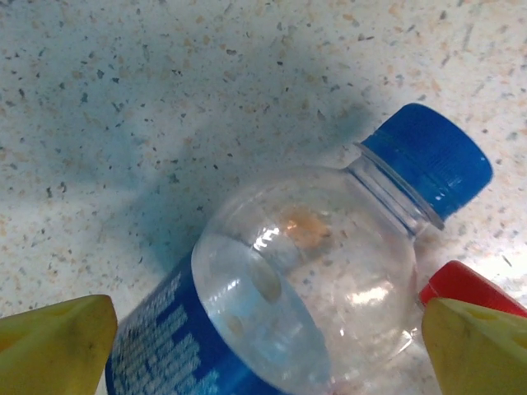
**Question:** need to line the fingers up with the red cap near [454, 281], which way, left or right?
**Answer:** Right, as far as I can tell.

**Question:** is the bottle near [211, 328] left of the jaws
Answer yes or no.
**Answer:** Yes

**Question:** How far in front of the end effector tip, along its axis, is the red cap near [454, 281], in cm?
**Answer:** Around 1.4 centimeters to go.

